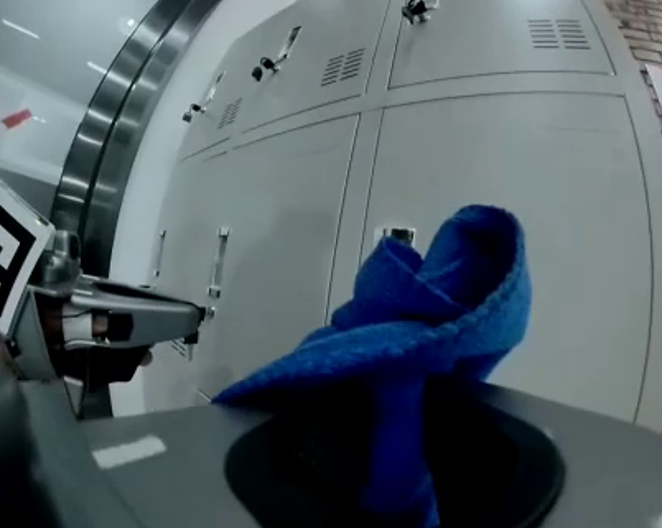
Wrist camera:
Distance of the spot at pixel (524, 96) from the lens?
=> 160 mm.
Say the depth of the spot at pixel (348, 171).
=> 271 mm.
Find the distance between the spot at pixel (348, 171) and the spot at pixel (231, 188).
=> 237 mm.
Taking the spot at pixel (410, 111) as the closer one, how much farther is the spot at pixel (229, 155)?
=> 210 mm.
